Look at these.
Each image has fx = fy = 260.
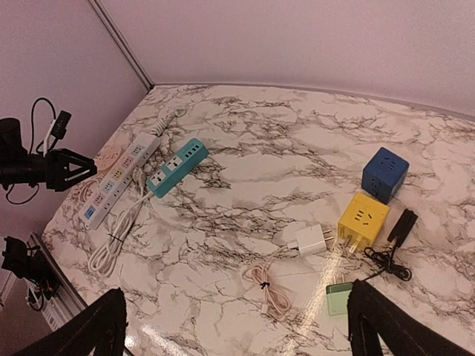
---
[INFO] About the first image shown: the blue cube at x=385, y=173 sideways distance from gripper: right: 239 millimetres
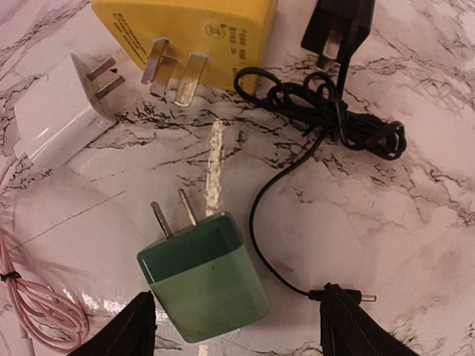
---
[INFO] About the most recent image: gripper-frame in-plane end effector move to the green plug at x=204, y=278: left: 11 millimetres, then up: 15 millimetres
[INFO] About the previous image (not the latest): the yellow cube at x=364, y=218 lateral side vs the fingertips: right
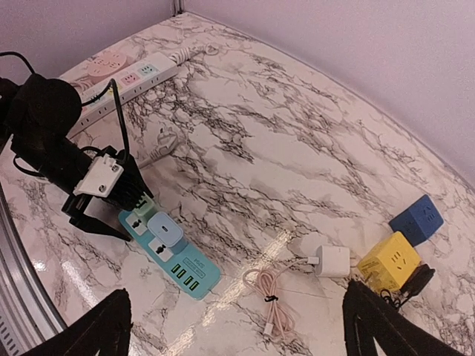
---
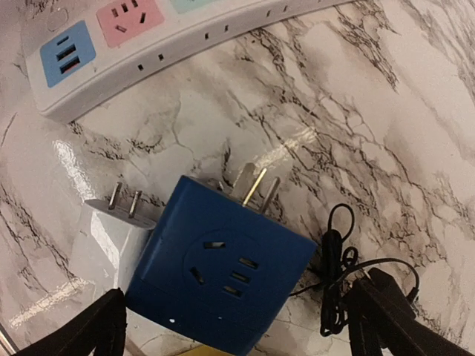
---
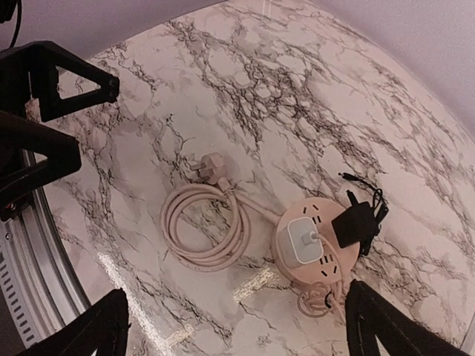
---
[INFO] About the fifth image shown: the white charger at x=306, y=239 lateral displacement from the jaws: right: 67 millimetres
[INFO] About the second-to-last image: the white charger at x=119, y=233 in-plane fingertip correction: left: 57 millimetres, then up: 10 millimetres
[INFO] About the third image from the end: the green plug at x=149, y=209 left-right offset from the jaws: left: 96 millimetres
